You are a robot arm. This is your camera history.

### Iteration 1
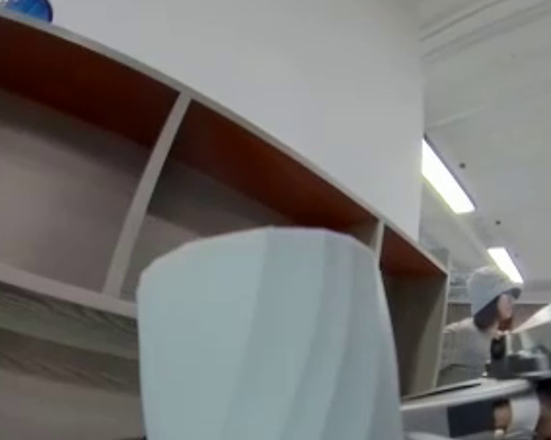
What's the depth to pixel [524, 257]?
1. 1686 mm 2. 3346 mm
2. 3346 mm

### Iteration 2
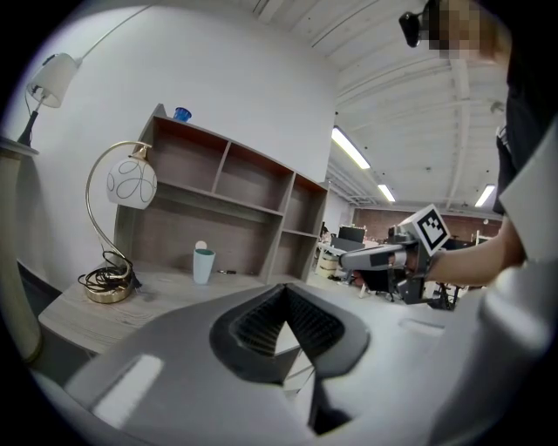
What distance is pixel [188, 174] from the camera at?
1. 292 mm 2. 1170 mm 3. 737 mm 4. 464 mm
4. 464 mm
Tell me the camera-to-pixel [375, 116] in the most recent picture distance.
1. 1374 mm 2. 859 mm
1. 1374 mm
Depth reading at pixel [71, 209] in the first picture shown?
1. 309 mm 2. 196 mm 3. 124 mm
1. 309 mm
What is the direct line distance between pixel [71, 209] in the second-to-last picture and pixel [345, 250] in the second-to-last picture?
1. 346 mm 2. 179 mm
1. 346 mm
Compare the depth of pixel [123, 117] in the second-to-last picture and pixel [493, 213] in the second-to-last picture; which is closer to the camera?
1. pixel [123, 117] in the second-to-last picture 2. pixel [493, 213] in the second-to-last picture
1. pixel [123, 117] in the second-to-last picture
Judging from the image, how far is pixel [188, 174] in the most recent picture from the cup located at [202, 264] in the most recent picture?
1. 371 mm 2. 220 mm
1. 371 mm
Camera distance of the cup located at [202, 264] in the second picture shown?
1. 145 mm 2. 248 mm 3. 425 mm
3. 425 mm
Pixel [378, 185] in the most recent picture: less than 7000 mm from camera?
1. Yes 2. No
1. Yes
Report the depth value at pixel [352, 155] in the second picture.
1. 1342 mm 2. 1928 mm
2. 1928 mm
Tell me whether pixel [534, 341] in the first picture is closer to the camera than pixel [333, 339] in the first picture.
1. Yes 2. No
2. No
